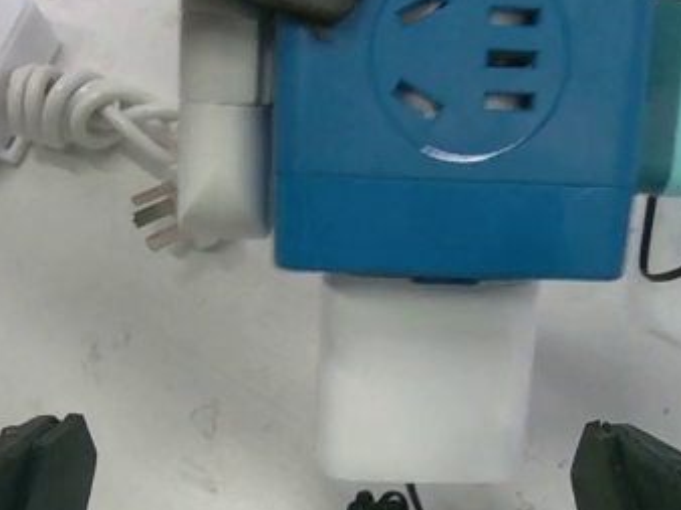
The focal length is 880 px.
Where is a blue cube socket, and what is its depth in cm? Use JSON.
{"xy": [458, 107], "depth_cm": 13.6}
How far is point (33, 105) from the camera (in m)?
0.344
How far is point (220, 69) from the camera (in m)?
0.146
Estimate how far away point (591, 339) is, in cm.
31.1
